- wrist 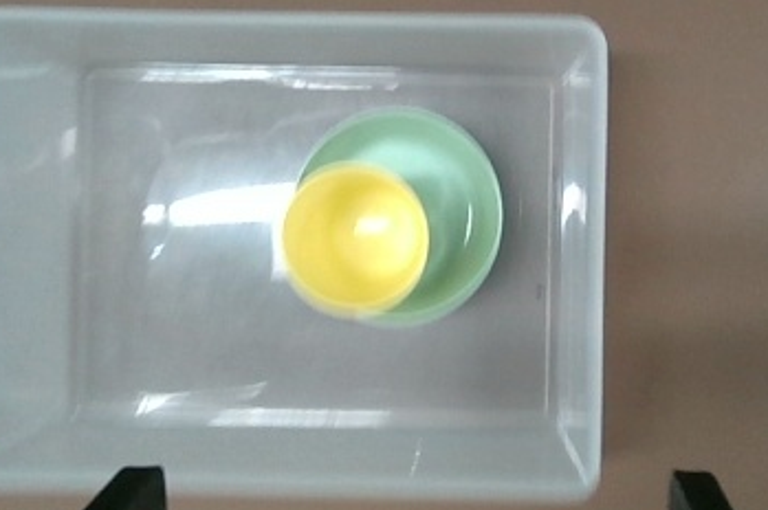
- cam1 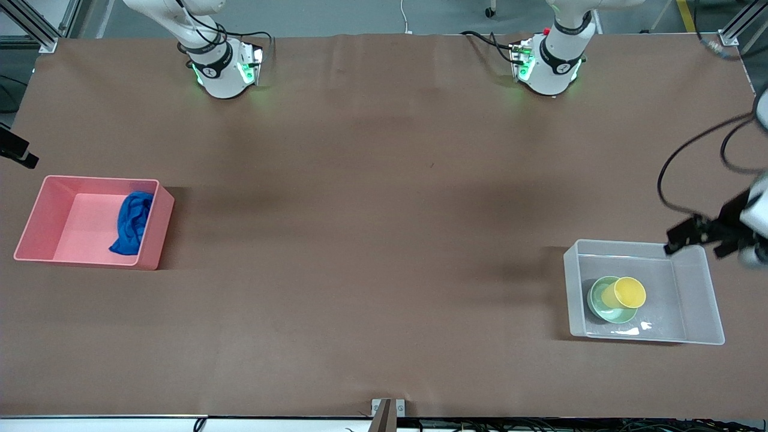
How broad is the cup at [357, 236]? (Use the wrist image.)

3.0 inches or so.

